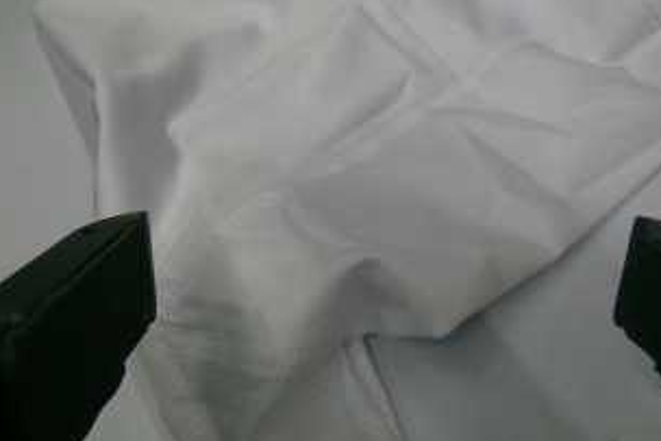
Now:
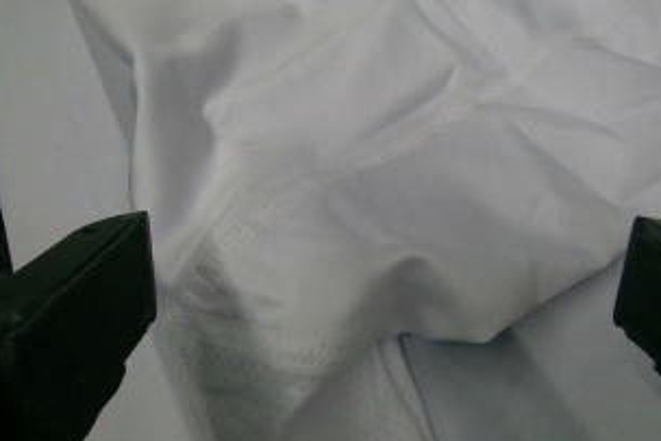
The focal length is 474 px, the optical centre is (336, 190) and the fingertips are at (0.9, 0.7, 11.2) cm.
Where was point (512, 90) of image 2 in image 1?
[464, 94]
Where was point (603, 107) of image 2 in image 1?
[551, 106]
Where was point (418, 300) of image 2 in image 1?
[375, 301]
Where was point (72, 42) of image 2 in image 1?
[37, 68]
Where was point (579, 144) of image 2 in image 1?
[529, 143]
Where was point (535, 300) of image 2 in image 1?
[491, 295]
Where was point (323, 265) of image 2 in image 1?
[282, 272]
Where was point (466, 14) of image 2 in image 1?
[418, 23]
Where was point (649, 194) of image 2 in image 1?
[597, 187]
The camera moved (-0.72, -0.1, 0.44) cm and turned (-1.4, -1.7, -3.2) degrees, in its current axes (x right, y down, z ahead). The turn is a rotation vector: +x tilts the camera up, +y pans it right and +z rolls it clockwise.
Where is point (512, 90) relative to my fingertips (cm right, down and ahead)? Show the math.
Same point in image 1: (464, 94)
Lens distortion: small
With the camera's turn undone = (464, 94) rotated by (1.4, 1.7, 3.2) degrees = (485, 89)
Shift in x = 485 - 512 = -27 px
Pixels from centre = 485 - 336 = 149 px
Depth = (focal length × move right - pixels from centre × move ahead) / shift = (474 × (-0.72) - 149 × 0.44) / (-27) = (-341.28 - 65.56) / (-27) = -406.84 / (-27) = 15.1 cm
Right of the camera = (x - centre x) × depth / focal length = (512 - 336) × 15.1 / 474 = 5.6 cm
Down from the camera = (y - centre y) × depth / focal length = (90 - 190) × 15.1 / 474 = -3.2 cm
Offset = (right, down, depth) - fingertips = (5.6, -3.2, 15.1) - (0.9, 0.7, 11.2) = (4.7, -3.9, 3.9) cm
Would the fingertips close on that exact spot? no
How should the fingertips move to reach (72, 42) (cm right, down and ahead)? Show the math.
Same point in image 1: (37, 68)
Lens distortion: small, but the shift is too small to rely on once the turn is undone
Depth by eye ≈ 19.7 cm
Right of the camera = (x - centre x) × depth / focal length = (72 - 336) × 19.7 / 474 = -11.0 cm
Down from the camera = (y - centre y) × depth / focal length = (42 - 190) × 19.7 / 474 = -6.2 cm
Offset = (right, down, depth) - fingertips = (-11.0, -6.2, 19.7) - (0.9, 0.7, 11.2) = (-11.9, -6.9, 8.5) cm
Would the fingertips close on that exact spot? no
